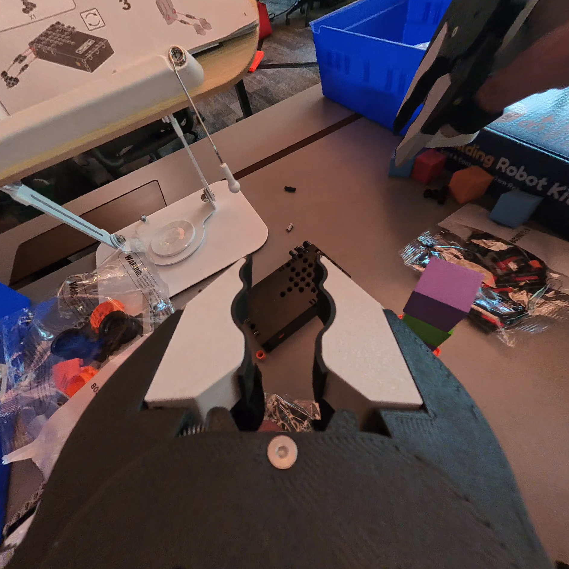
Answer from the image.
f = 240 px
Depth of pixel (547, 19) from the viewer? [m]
0.151 m
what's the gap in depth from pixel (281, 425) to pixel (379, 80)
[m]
0.150 m
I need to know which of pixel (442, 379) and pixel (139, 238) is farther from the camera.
Pixel (139, 238)
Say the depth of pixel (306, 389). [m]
0.206 m
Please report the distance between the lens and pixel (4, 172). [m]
0.170 m
